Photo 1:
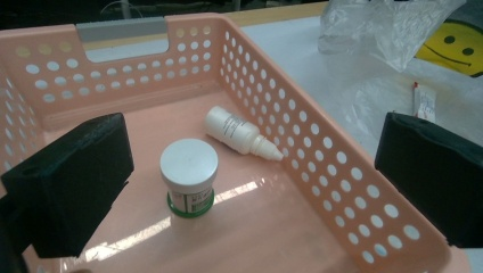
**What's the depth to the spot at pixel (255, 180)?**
In this image, the depth of the spot at pixel (255, 180) is roughly 0.232 metres.

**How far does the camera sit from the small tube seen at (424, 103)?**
The distance from the camera to the small tube seen at (424, 103) is 0.330 metres.

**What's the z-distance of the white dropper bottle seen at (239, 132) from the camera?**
The camera sees the white dropper bottle seen at (239, 132) at a depth of 0.231 metres.

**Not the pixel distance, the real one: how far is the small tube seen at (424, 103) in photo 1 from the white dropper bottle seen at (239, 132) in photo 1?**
Between the small tube seen at (424, 103) in photo 1 and the white dropper bottle seen at (239, 132) in photo 1, the distance is 0.270 metres.

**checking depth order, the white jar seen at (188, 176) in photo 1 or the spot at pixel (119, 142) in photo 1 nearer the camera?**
Checking the white jar seen at (188, 176) in photo 1 against the spot at pixel (119, 142) in photo 1, the one with less depth is the spot at pixel (119, 142) in photo 1.

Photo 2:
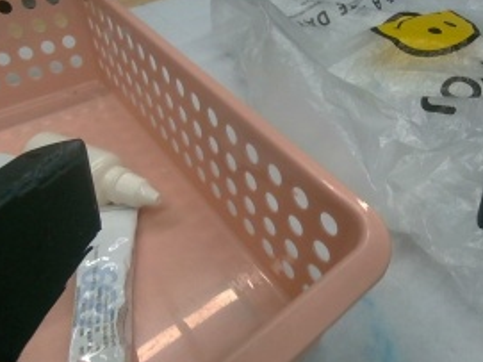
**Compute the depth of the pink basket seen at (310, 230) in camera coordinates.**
The distance from the camera to the pink basket seen at (310, 230) comes out to 0.145 metres.

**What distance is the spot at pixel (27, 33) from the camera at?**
The spot at pixel (27, 33) appears at a camera distance of 0.275 metres.

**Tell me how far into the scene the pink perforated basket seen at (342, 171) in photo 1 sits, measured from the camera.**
Along the camera's viewing axis, the pink perforated basket seen at (342, 171) in photo 1 is 0.179 metres out.

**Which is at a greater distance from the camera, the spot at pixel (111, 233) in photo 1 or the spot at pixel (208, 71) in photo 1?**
Between the spot at pixel (208, 71) in photo 1 and the spot at pixel (111, 233) in photo 1, the one that lies farther from the camera is the spot at pixel (208, 71) in photo 1.

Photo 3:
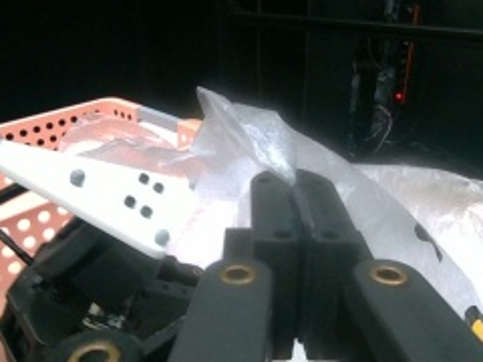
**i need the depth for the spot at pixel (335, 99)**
The spot at pixel (335, 99) sits 1.621 metres from the camera.

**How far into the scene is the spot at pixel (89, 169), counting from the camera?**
The spot at pixel (89, 169) appears at a camera distance of 0.157 metres.

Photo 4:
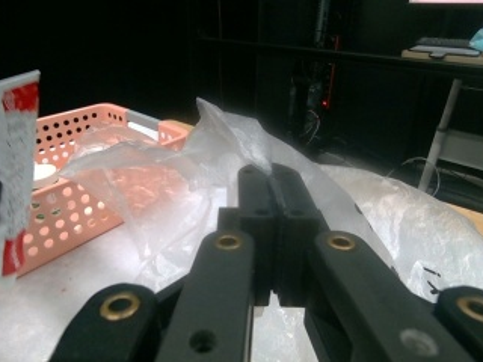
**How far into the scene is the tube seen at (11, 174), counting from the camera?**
From the lens, the tube seen at (11, 174) is about 0.161 metres away.

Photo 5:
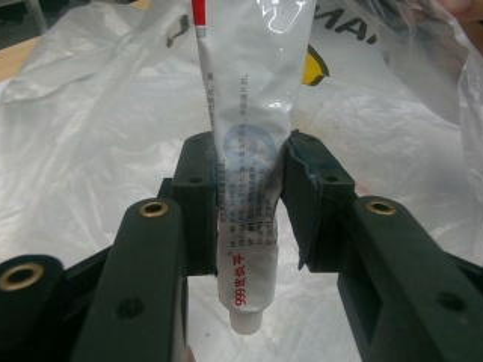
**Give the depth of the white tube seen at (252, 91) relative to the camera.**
The camera sees the white tube seen at (252, 91) at a depth of 0.086 metres.

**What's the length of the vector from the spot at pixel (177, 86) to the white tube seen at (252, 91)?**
Taking depth into account, the spot at pixel (177, 86) and the white tube seen at (252, 91) are 0.271 metres apart.

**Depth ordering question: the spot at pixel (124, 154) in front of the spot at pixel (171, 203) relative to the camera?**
no

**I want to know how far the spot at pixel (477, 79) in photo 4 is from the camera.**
The spot at pixel (477, 79) in photo 4 is at a depth of 0.852 metres.

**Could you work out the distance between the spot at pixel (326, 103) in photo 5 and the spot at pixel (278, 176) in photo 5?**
The 3D distance between the spot at pixel (326, 103) in photo 5 and the spot at pixel (278, 176) in photo 5 comes to 0.302 metres.

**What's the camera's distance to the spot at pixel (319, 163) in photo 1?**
The spot at pixel (319, 163) in photo 1 lies at roughly 0.197 metres from the camera.

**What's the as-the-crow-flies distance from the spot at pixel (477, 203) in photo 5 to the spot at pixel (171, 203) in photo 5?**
The segment joining the spot at pixel (477, 203) in photo 5 and the spot at pixel (171, 203) in photo 5 has a length of 0.323 metres.

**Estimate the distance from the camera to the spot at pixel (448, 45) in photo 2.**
The spot at pixel (448, 45) in photo 2 lies at roughly 0.320 metres from the camera.

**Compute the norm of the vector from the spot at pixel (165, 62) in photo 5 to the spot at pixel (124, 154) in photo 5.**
The straight-line distance between the spot at pixel (165, 62) in photo 5 and the spot at pixel (124, 154) in photo 5 is 0.123 metres.

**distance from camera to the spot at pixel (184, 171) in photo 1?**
The distance from the camera to the spot at pixel (184, 171) in photo 1 is 0.166 metres.

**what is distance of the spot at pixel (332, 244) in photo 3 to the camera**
Along the camera's viewing axis, the spot at pixel (332, 244) in photo 3 is 0.078 metres out.

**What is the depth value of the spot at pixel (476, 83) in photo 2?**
Seen from the camera, the spot at pixel (476, 83) in photo 2 lies at a depth of 0.302 metres.

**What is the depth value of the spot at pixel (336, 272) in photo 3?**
From the lens, the spot at pixel (336, 272) in photo 3 is about 0.078 metres away.

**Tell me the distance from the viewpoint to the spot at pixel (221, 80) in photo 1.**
The estimated depth of the spot at pixel (221, 80) in photo 1 from the camera is 0.307 metres.

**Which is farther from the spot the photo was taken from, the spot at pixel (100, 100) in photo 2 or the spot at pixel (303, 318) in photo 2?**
Of the two, the spot at pixel (100, 100) in photo 2 and the spot at pixel (303, 318) in photo 2, the farther is the spot at pixel (100, 100) in photo 2.

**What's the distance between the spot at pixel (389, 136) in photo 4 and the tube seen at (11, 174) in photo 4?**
The estimated distance from the tube seen at (11, 174) in photo 4 to the spot at pixel (389, 136) in photo 4 is 1.847 metres.

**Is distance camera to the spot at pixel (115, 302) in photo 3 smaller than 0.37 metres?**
yes

